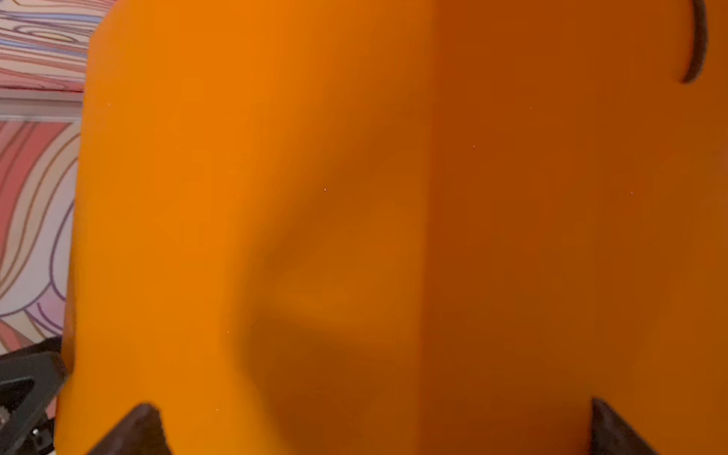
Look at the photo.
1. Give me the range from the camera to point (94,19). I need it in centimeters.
~40.9 centimeters
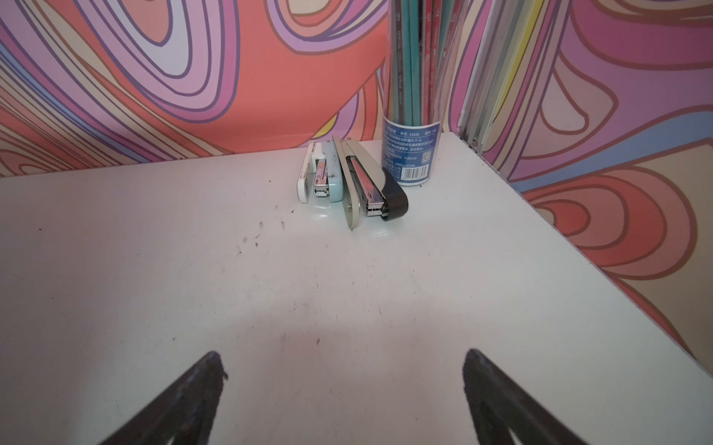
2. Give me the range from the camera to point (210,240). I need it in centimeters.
~25.2 centimeters
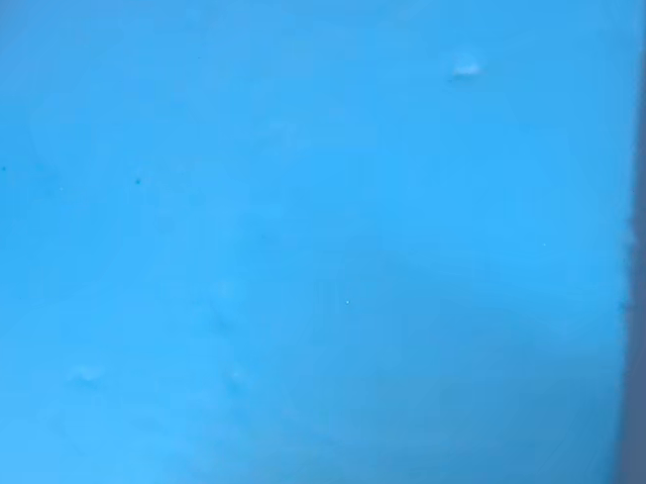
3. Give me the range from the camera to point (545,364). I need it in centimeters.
~6.6 centimeters
